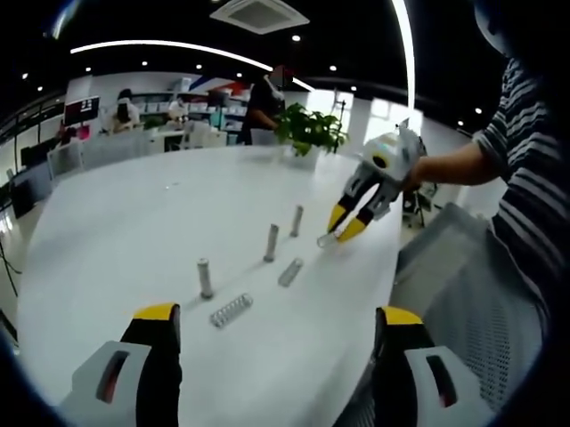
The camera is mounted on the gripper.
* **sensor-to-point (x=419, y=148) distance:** 19.1 centimetres
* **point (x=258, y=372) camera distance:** 13.2 centimetres
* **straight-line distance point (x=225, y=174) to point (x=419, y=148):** 59.8 centimetres
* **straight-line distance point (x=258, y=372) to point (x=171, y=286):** 14.7 centimetres
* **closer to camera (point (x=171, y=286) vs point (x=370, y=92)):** Point (x=171, y=286)
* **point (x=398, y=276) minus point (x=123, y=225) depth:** 7.2 centimetres
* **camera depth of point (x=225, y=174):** 64.1 centimetres
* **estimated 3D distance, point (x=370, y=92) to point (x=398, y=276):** 528.6 centimetres
